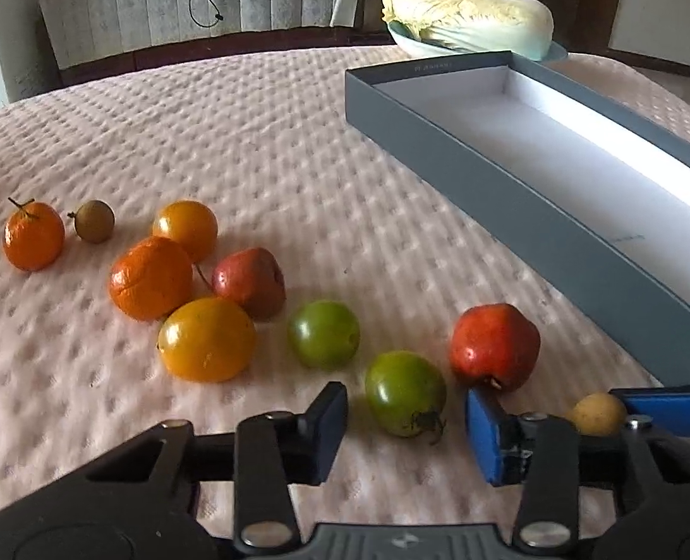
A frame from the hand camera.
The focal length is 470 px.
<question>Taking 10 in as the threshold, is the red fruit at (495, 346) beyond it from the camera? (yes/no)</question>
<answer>no</answer>
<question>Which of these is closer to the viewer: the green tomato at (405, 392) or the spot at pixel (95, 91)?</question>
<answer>the green tomato at (405, 392)</answer>
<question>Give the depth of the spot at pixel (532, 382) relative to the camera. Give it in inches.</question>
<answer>6.9 in</answer>
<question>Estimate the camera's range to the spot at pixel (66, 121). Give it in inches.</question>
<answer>15.0 in</answer>
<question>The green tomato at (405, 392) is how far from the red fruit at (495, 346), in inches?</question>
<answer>1.4 in</answer>
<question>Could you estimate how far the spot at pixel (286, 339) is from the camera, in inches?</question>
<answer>7.7 in</answer>
